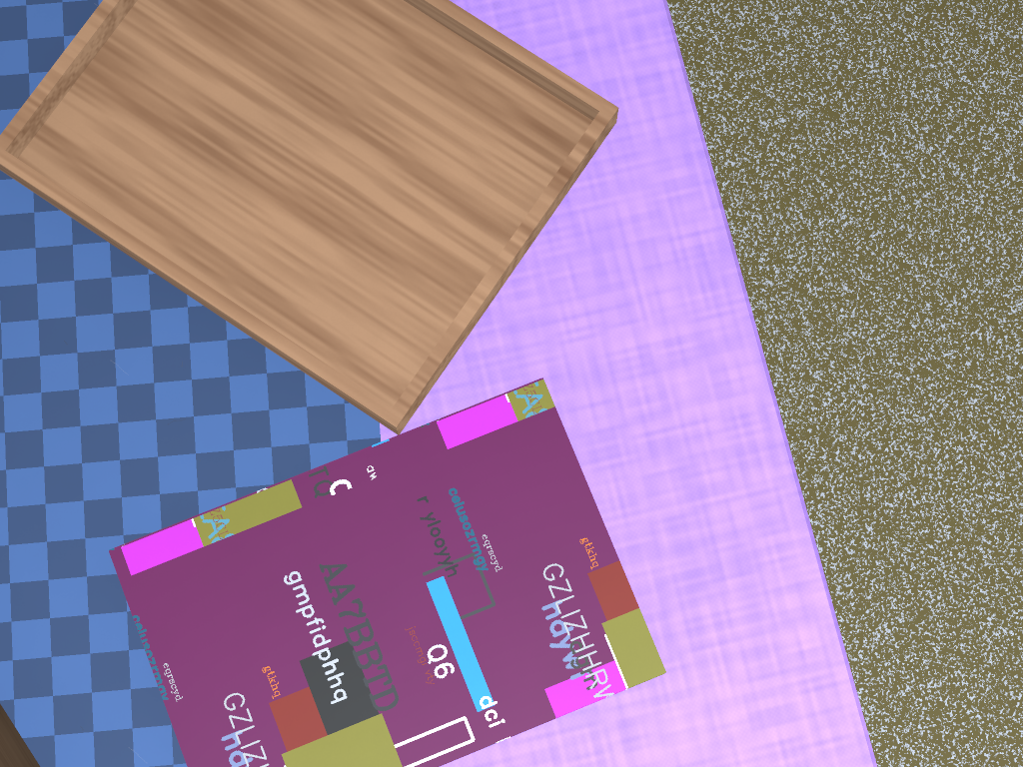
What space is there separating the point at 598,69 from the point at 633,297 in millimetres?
108

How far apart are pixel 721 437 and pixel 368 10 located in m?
0.25

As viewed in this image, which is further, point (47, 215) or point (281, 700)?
point (47, 215)

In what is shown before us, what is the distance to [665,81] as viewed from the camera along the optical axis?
88.9 cm

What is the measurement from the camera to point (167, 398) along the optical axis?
859mm

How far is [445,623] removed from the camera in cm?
82.9

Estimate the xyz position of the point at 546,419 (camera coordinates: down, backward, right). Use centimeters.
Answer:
(1.6, -84.7, 1.5)

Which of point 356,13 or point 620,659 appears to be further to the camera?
point 356,13

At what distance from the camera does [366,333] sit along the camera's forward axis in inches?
33.92

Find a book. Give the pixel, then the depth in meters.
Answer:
[392, 600], 0.831 meters

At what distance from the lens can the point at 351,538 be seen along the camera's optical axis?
837 millimetres

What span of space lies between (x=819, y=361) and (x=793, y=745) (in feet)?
3.01

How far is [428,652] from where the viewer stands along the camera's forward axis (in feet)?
2.71

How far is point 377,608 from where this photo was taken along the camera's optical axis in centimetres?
83.1

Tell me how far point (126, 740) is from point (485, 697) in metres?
0.15

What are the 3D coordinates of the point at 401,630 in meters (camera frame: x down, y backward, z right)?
(0.105, -0.829, -0.047)

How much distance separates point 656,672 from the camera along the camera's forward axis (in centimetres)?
82.5
